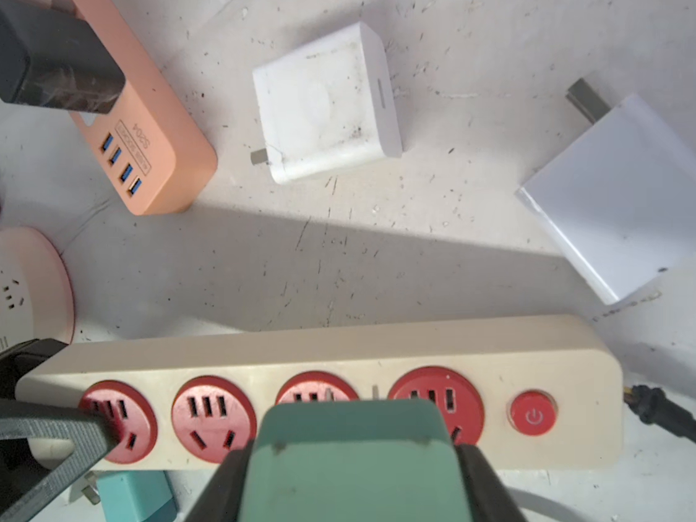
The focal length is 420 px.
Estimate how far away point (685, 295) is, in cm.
16.1
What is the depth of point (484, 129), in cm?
18.5
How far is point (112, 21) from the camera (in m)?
0.255
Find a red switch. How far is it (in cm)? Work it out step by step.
Location: (531, 410)
Edge pixels: (509, 413), (557, 413)
Size in the image = 557 − 509 = 48 px
Physical size ≈ 1.5 cm
Depth = focal length × physical size / size in the image = 420 × 1.5 / 48 = 13.1 cm
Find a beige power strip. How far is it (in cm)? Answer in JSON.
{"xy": [515, 356], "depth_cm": 13.6}
